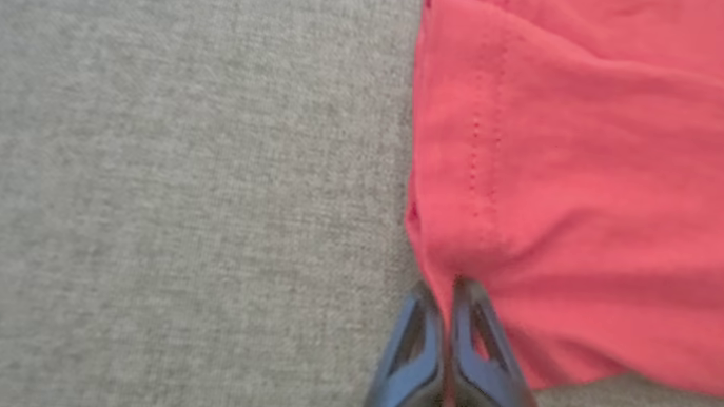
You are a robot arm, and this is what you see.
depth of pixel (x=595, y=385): 9.9 cm
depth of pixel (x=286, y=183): 10.6 cm
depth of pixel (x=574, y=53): 11.8 cm
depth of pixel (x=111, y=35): 11.4 cm
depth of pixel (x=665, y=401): 9.9 cm
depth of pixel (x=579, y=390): 9.8 cm
